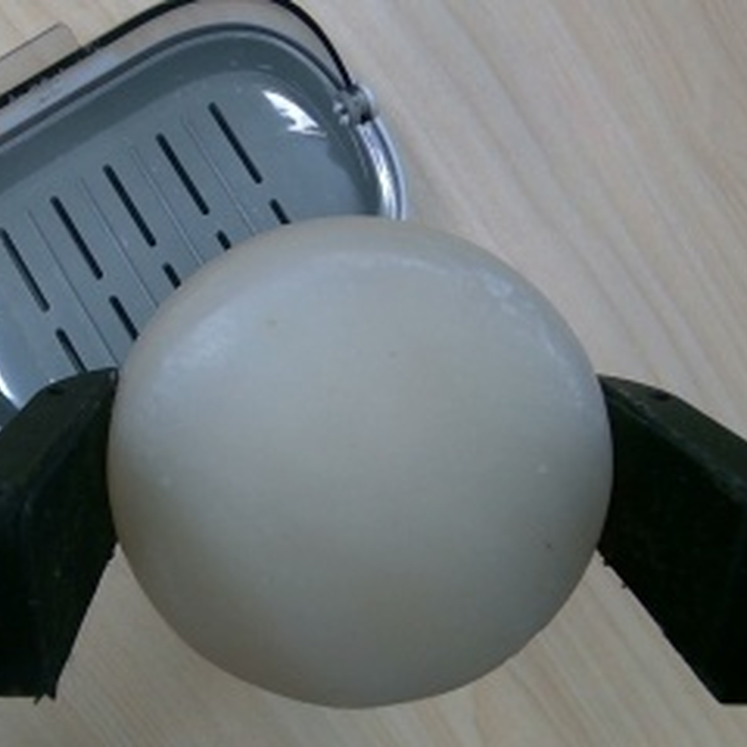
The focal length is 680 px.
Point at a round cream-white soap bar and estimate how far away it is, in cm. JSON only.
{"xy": [356, 459], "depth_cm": 8.0}
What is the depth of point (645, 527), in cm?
8.4
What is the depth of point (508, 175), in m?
0.22
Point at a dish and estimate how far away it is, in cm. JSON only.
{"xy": [98, 219], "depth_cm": 19.8}
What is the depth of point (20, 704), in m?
0.22
